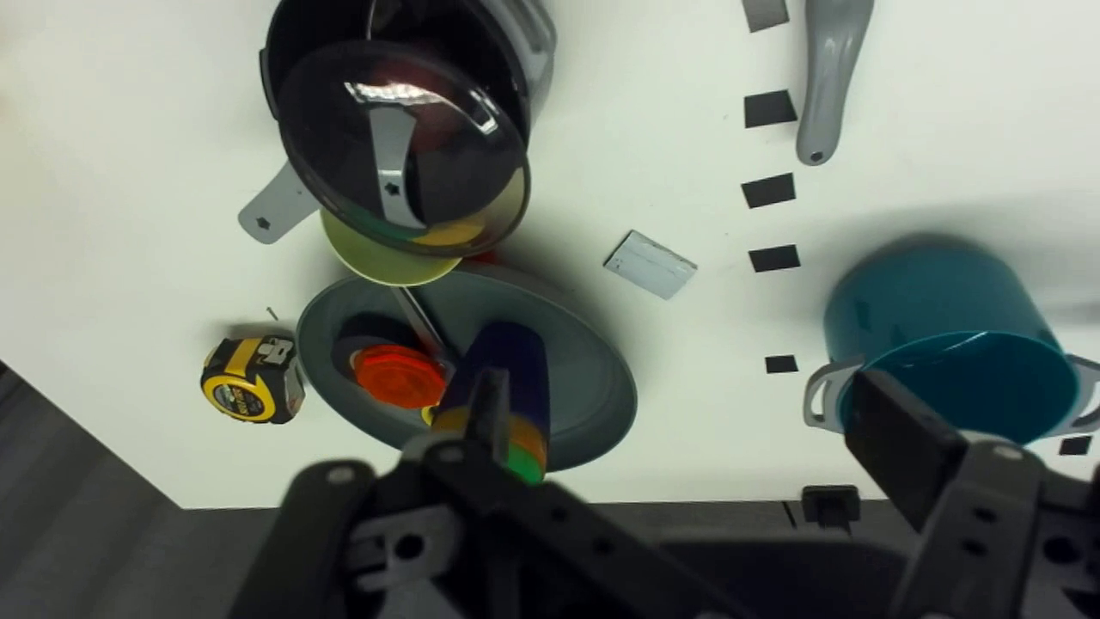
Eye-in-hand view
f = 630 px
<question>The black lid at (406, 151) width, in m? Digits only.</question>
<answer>0.112</answer>
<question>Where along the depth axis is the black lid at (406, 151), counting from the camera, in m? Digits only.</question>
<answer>0.260</answer>
